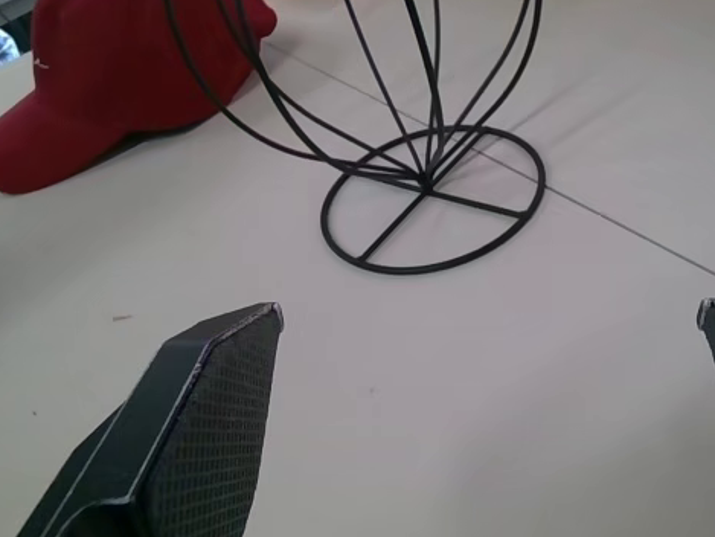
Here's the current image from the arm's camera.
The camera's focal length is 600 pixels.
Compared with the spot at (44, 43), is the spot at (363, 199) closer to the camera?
Yes
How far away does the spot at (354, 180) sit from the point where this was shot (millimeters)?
About 363 millimeters
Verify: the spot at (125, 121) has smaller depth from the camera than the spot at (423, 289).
No
